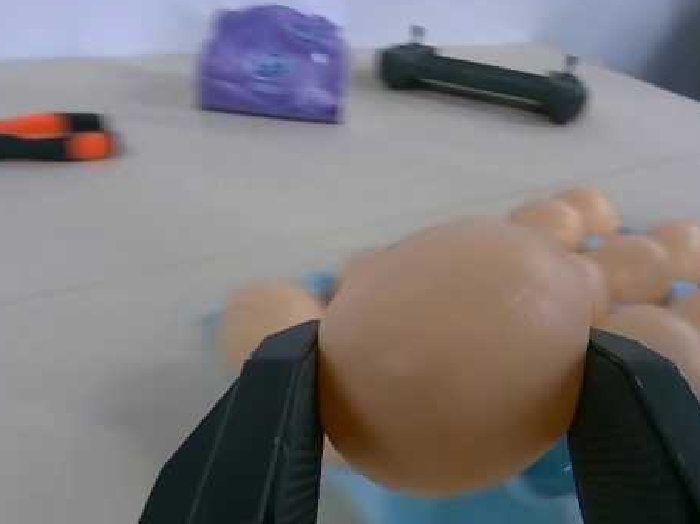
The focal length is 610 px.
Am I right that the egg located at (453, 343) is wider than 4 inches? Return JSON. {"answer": false}
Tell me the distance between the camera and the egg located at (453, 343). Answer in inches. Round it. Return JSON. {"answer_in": 3}
